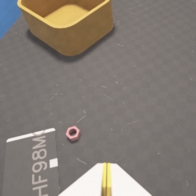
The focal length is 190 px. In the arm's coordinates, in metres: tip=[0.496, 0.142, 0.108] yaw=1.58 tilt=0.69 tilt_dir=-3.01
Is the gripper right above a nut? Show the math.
Nut: pixel (71, 130)
Spot straight below the gripper: (112, 189)
Gap right in the picture ≈ -0.044 m
Gap up in the picture ≈ 0.057 m
Picture right, in the arm's axes = (cos(yaw), sin(yaw)) = (cos(1.58), sin(1.58)) = (-0.009, 1.000)
Picture up, in the arm's axes = (-sin(yaw), cos(yaw)) = (-1.000, -0.009)
Move = gap right · picture right + gap up · picture up = -0.044 · (-0.009, 1.000) + 0.057 · (-1.000, -0.009) = (-0.057, -0.045) m
Goal = tip + move = (0.496, 0.142) + (-0.057, -0.045) = (0.439, 0.097) m
Distance to move = √((-0.057)² + (-0.045)²) = 0.073 m
Lined up (within 0.02 m)? 0.073 ≥ 0.02, so no
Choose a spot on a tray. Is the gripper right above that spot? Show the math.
Tray: pixel (65, 14)
Spot straight below the gripper: (112, 189)
Gap right in the picture ≈ -0.084 m
Gap up in the picture ≈ 0.277 m
Picture right, in the arm's axes = (cos(yaw), sin(yaw)) = (cos(1.58), sin(1.58)) = (-0.009, 1.000)
Picture up, in the arm's axes = (-sin(yaw), cos(yaw)) = (-1.000, -0.009)
Move = gap right · picture right + gap up · picture up = -0.084 · (-0.009, 1.000) + 0.277 · (-1.000, -0.009) = (-0.276, -0.086) m
Goal = tip + move = (0.496, 0.142) + (-0.276, -0.086) = (0.220, 0.056) m
Distance to move = √((-0.276)² + (-0.086)²) = 0.289 m
Lined up (within 0.02 m)? 0.289 ≥ 0.02, so no
